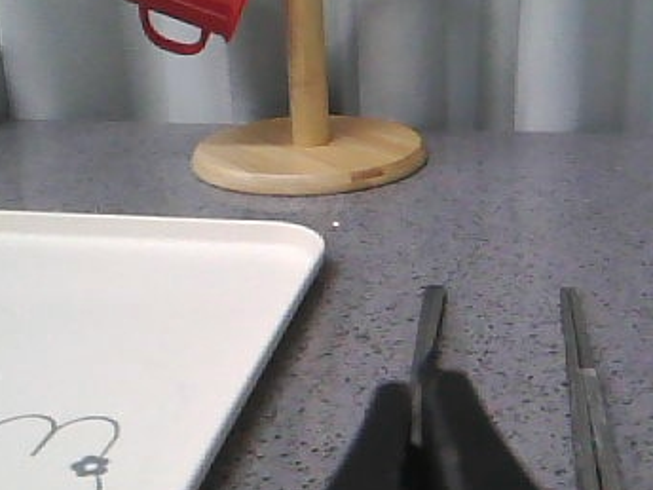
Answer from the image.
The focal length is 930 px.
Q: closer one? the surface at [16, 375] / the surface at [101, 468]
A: surface at [101, 468]
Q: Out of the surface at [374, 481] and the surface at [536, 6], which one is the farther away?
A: surface at [536, 6]
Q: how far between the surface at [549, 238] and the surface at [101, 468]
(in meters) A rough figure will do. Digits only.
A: 0.26
